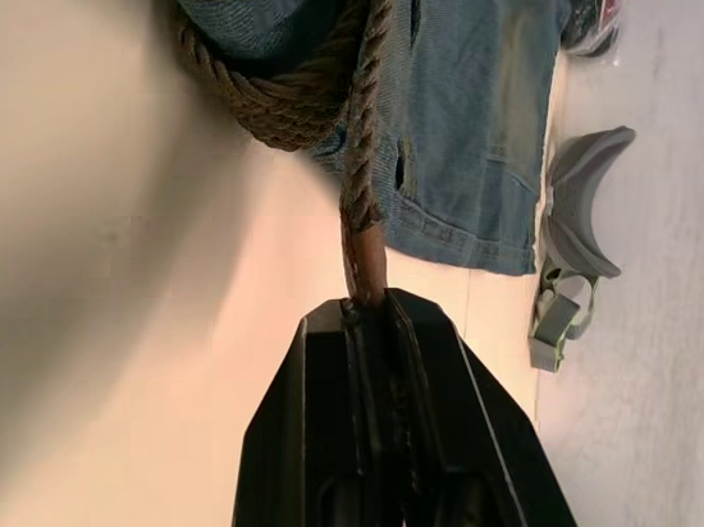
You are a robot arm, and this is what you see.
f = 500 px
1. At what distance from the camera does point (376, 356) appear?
7.4 centimetres from the camera.
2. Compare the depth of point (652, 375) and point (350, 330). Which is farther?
Farther: point (652, 375)
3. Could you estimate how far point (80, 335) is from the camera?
11.3 centimetres.
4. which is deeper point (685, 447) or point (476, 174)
Point (685, 447), it's more distant.
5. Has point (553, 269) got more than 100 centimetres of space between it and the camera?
no
